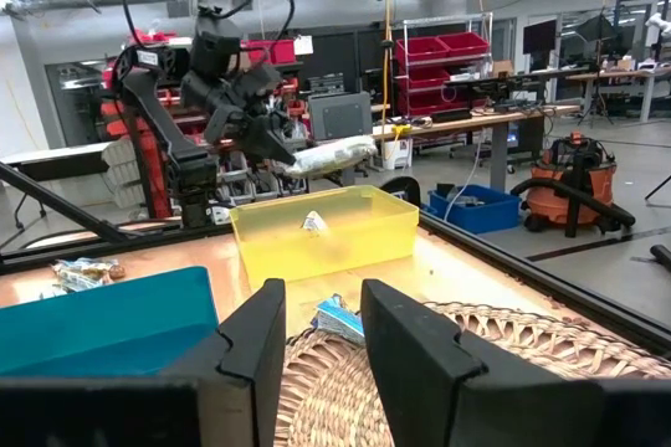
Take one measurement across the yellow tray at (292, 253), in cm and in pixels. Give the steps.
Real span: about 24.3 cm
Edges: (240, 249), (417, 211)
Apparent span = sqrt((417 - 240)^2 + (249 - 211)^2) = 181 px
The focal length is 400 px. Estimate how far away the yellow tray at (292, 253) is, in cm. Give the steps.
Depth = focal length * real span / apparent span = 400 * 24.3 / 181 = 53.7 cm
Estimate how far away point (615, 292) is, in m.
1.950
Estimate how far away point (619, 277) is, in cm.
207.9
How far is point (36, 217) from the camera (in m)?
3.524
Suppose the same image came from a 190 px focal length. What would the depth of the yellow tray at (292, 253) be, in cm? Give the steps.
Depth = focal length * real span / apparent span = 190 * 24.3 / 181 = 25.5 cm
